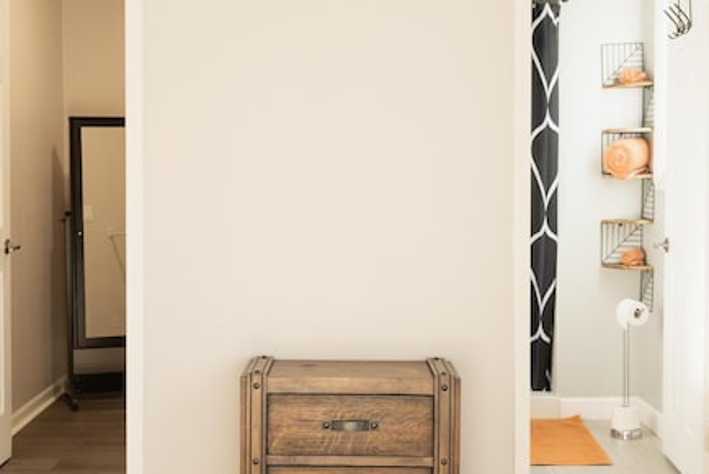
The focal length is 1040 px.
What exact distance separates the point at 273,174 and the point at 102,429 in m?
2.06

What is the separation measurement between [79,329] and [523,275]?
9.54 ft

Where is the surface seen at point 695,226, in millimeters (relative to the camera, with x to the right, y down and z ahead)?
(1353, -43, 4175)

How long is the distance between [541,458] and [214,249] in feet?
6.13

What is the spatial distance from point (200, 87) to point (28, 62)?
1.98 meters

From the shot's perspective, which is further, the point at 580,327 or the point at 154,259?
the point at 580,327

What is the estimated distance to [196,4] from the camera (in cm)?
375

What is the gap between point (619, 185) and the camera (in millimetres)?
5410

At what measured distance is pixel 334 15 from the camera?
3.77 m

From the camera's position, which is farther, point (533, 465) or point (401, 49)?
point (533, 465)

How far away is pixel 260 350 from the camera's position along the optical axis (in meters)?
3.84

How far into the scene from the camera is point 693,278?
13.7ft

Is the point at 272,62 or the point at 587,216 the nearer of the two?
the point at 272,62

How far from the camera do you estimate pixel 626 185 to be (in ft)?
17.8

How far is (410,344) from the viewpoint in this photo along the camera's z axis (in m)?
3.84

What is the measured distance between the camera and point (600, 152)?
538 cm

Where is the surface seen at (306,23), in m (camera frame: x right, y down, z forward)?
(-0.18, -0.78, 3.77)

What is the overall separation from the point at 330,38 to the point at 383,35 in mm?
191

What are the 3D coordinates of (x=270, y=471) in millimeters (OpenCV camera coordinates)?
(-283, 787, 3503)

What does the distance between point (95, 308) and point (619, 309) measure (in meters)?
2.82

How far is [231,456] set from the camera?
12.7ft

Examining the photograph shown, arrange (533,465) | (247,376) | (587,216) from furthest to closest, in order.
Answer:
(587,216) → (533,465) → (247,376)

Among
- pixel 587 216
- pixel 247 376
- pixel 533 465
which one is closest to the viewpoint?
pixel 247 376
